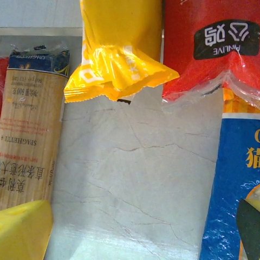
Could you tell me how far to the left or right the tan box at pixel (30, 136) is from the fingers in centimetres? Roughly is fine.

left 13

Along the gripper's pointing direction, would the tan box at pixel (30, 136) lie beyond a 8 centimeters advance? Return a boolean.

true

